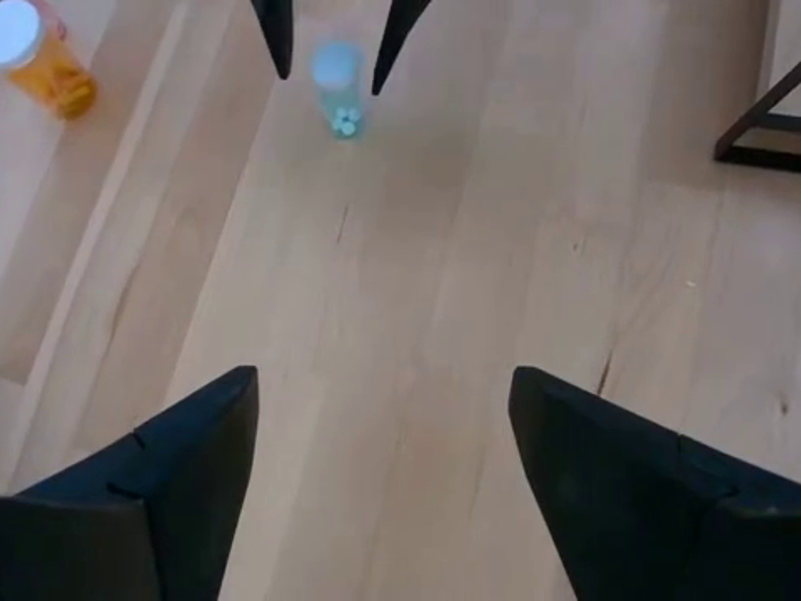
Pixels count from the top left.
Follow the gripper's pointing line: does it get within 2 inches of the small pale greenish bottle near (337, 55)? Write 1 for yes and 0 for no.
=> 0
After going 5 inches forward, am I still short of the small pale greenish bottle near (337, 55)? Write 1 for yes and 0 for no.
=> 1
Does the orange bottle near (19, 47) sit on the left-hand side of the gripper in this picture? Write 1 for yes and 0 for no.
=> 1
fingertips to the orange bottle near (19, 47), forward component along the gripper's axis only? A rough figure will do. Say it as you would aloud.
=> ten inches
Looking through the wrist camera, do I go up or down to face the orange bottle near (19, 47) head-on?
=> up
